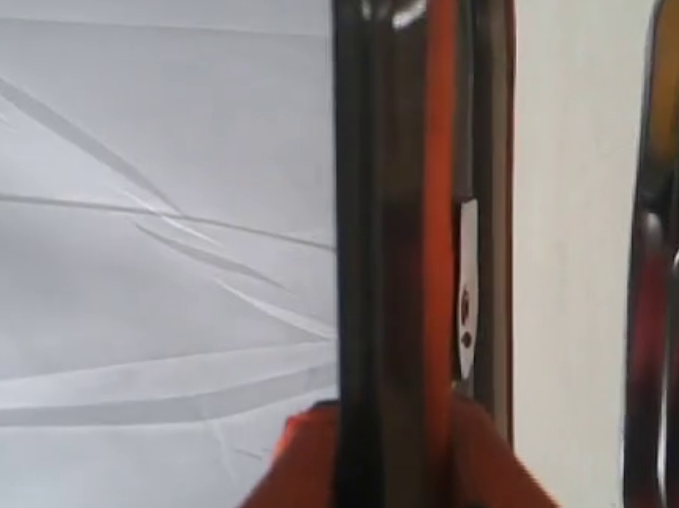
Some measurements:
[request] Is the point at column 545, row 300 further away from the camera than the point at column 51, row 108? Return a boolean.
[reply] false
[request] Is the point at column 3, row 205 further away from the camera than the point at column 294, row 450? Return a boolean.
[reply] true
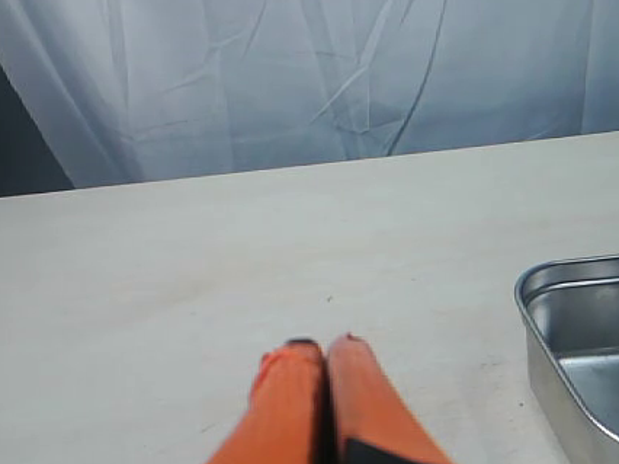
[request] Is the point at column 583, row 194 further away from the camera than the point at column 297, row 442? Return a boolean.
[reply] true
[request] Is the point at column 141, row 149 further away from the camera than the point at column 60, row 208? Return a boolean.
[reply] true
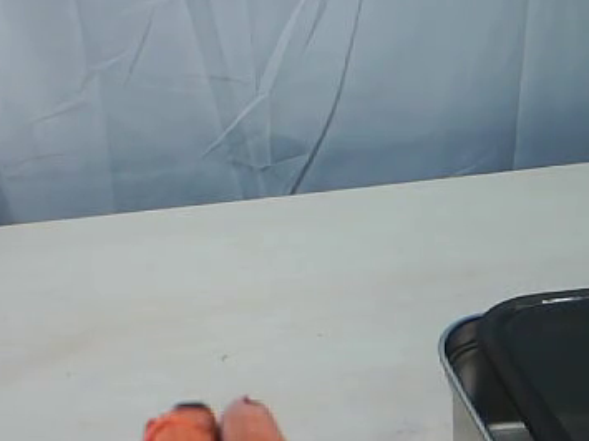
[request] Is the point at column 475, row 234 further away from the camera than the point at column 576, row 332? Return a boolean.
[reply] true
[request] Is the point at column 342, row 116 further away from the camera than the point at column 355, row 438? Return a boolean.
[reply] true
